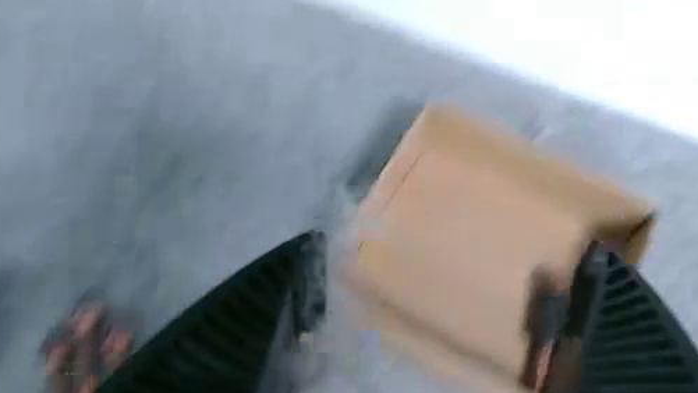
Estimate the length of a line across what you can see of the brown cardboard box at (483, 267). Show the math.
True size ≈ 15.2 cm
Opposite edges: (433, 367), (542, 154)
Size in the image = √((542 − 433)² + (367 − 154)²) = 239 px
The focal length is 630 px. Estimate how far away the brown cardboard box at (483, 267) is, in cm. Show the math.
Depth = focal length × true size / size in the image = 630 × 15.2 / 239 = 40.1 cm
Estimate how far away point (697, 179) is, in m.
0.46
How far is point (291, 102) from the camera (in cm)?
47.5
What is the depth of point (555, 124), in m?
0.48
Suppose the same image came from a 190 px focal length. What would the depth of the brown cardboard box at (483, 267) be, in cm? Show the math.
Depth = focal length × true size / size in the image = 190 × 15.2 / 239 = 12.1 cm
